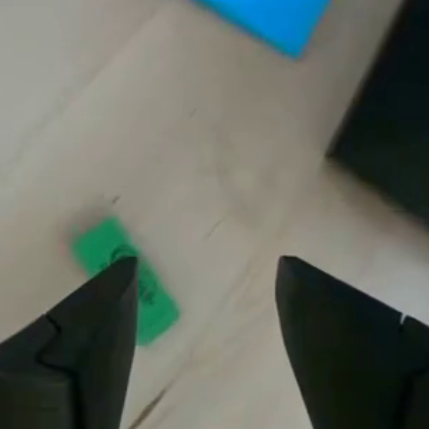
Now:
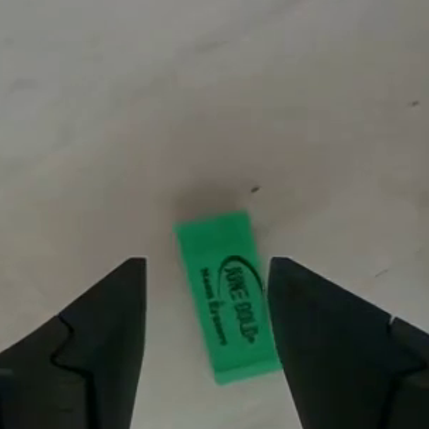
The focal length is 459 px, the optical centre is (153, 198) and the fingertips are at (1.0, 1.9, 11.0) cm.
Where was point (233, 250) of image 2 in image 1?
[115, 243]
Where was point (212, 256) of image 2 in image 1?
[103, 252]
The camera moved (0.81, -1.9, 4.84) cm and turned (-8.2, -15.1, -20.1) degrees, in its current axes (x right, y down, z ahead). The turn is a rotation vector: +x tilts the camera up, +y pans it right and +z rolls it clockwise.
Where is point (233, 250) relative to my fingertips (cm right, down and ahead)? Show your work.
In image 1: (115, 243)
Lens distortion: small
Corrected for the turn = (115, 243) rotated by (8.2, 15.1, 20.1) degrees = (233, 184)
Parallax in y = 184 − 250 = -66 px
Pixels from centre = 184 − 198 = -14 px
Depth = (focal length × move down − pixels from centre × move ahead) / parallax = (459 × (-1.9) − (-14) × 4.84) / (-66) = (-872.1 − (-67.76)) / (-66) = -804.34 / (-66) = 12.2 cm
Right of the camera = (x − centre x) × depth / focal length = (233 − 153) × 12.2 / 459 = 2.1 cm
Down from the camera = (y − centre y) × depth / focal length = (250 − 198) × 12.2 / 459 = 1.4 cm
Offset = (right, down, depth) − fingertips = (2.1, 1.4, 12.2) − (1.0, 1.9, 11.0) = (1.1, -0.5, 1.2) cm
Is that point where the fingertips would close? maybe
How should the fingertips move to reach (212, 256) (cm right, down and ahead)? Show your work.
In image 1: (103, 252)
Lens distortion: small
Corrected for the turn = (103, 252) rotated by (8.2, 15.1, 20.1) degrees = (218, 188)
Parallax in y = 188 − 256 = -68 px
Pixels from centre = 188 − 198 = -10 px
Depth = (focal length × move down − pixels from centre × move ahead) / parallax = (459 × (-1.9) − (-10) × 4.84) / (-68) = (-872.1 − (-48.4)) / (-68) = -823.7 / (-68) = 12.1 cm
Right of the camera = (x − centre x) × depth / focal length = (212 − 153) × 12.1 / 459 = 1.6 cm
Down from the camera = (y − centre y) × depth / focal length = (256 − 198) × 12.1 / 459 = 1.5 cm
Offset = (right, down, depth) − fingertips = (1.6, 1.5, 12.1) − (1.0, 1.9, 11.0) = (0.6, -0.4, 1.1) cm
Is that point where the fingertips would close? maybe
